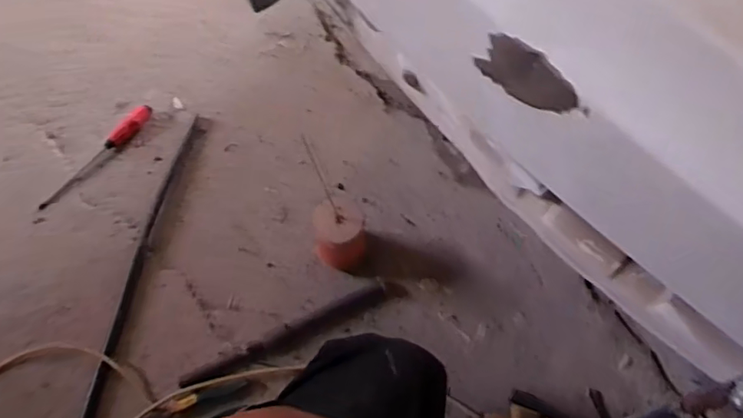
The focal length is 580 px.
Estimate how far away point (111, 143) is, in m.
1.048
